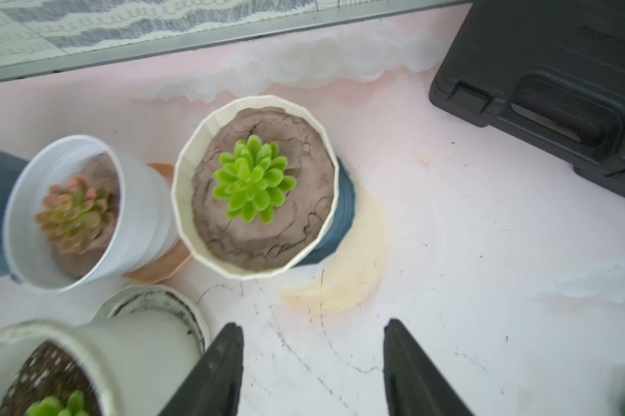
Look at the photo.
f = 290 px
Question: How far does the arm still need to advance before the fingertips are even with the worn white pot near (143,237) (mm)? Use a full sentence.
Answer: To be level with the worn white pot near (143,237), the gripper must still advance 154 mm.

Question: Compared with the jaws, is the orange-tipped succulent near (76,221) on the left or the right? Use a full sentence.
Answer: In this image, the orange-tipped succulent near (76,221) sits on the gripper's left.

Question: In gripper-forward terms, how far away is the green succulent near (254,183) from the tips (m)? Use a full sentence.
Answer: The axial distance from the jaws to the green succulent near (254,183) is 0.133 m.

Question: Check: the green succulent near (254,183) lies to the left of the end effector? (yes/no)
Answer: yes

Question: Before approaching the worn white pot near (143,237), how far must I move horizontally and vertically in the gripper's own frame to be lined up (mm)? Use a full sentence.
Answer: The in-plane displacement from the gripper axis to the worn white pot near (143,237) amounts to 156 mm left and 87 mm down.

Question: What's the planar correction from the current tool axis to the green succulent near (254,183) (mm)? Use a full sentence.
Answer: In the end effector's frame, pointing the fingers straight at the green succulent near (254,183) calls for a shift of 44 mm left and 21 mm down.

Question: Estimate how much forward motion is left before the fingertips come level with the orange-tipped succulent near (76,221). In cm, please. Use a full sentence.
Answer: Looking down the gripper's axis, the fingertips are behind the orange-tipped succulent near (76,221) by 14.9 cm.

